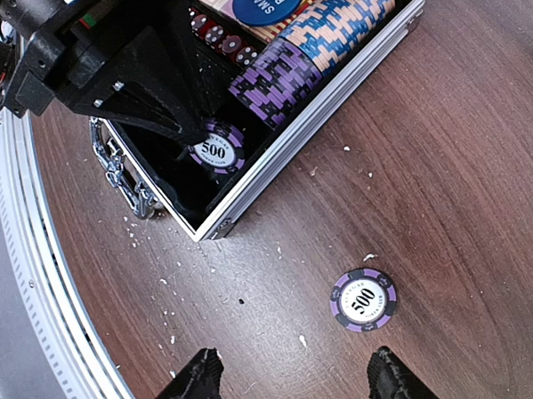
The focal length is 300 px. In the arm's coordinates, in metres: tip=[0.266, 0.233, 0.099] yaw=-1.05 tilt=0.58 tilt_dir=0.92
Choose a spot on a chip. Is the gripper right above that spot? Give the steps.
Chip: pixel (362, 298)
Spot straight below the gripper: (328, 307)
Offset right in the picture ≈ 0.021 m
Offset up in the picture ≈ 0.006 m
Picture right, in the arm's axes = (cos(yaw), sin(yaw)) = (cos(-1.05), sin(-1.05)) = (0.498, -0.867)
Picture up, in the arm's axes = (-sin(yaw), cos(yaw)) = (0.867, 0.498)
Move = offset right × picture right + offset up × picture up = 0.021 × (0.498, -0.867) + 0.006 × (0.867, 0.498) = (0.016, -0.015) m
New position = tip + move = (0.266, 0.233) + (0.016, -0.015) = (0.282, 0.218) m
Length of the move = √(0.016² + (-0.015)²) = 0.022 m
Lined up (within 0.02 m)? 0.022 ≥ 0.02, so no
